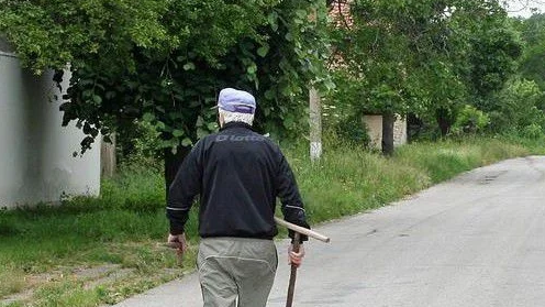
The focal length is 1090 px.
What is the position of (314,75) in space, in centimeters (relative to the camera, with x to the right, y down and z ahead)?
(58, -107, 1486)

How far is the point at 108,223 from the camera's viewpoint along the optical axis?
1537 cm

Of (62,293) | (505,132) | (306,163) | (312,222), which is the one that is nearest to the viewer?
(62,293)

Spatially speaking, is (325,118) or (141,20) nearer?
(141,20)

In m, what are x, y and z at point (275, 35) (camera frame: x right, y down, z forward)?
(0.04, -1.57, 14.47)

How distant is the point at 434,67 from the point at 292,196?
59.3ft

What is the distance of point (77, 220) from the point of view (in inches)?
618

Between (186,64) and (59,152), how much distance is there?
6111 mm

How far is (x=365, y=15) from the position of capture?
72.3 ft

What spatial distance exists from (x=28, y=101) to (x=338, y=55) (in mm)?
7633

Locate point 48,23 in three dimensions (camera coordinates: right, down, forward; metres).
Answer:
(-2.31, -1.34, 11.24)

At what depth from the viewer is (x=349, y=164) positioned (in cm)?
2536

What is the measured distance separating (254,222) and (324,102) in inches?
883

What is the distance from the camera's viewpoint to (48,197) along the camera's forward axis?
61.7 ft

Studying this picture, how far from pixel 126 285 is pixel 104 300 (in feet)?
2.88

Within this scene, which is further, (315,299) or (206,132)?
(206,132)

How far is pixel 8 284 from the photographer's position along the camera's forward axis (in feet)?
34.3

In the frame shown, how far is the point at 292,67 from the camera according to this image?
14.5 m

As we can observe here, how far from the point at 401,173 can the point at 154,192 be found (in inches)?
387

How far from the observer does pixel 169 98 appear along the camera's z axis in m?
14.2

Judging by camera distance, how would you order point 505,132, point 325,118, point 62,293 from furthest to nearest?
point 505,132 > point 325,118 > point 62,293

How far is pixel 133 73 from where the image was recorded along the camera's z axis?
45.4 feet

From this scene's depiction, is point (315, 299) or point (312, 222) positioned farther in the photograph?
point (312, 222)
